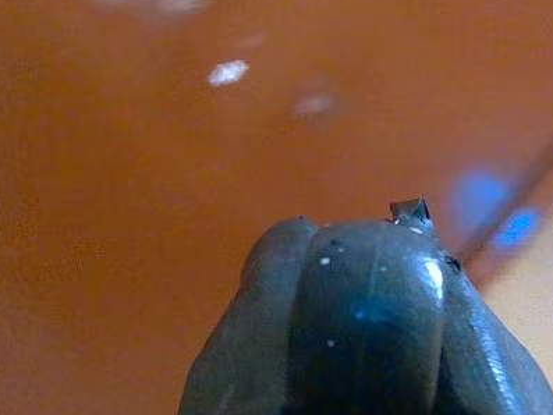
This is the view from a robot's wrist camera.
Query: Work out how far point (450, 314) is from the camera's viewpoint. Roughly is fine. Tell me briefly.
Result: Around 64 millimeters.
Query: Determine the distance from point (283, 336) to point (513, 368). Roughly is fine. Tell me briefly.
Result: They're about 26 millimeters apart.
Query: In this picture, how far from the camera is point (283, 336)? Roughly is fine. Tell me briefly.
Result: Depth: 62 millimeters.
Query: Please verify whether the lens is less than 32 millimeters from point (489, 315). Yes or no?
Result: No.
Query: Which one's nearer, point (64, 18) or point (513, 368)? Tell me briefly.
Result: That's point (513, 368).
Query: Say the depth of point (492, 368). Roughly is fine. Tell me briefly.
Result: It's roughly 60 millimeters from the lens.
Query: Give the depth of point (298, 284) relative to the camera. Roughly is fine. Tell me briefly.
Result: Around 66 millimeters.
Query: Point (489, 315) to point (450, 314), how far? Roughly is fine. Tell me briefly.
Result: ~7 millimeters
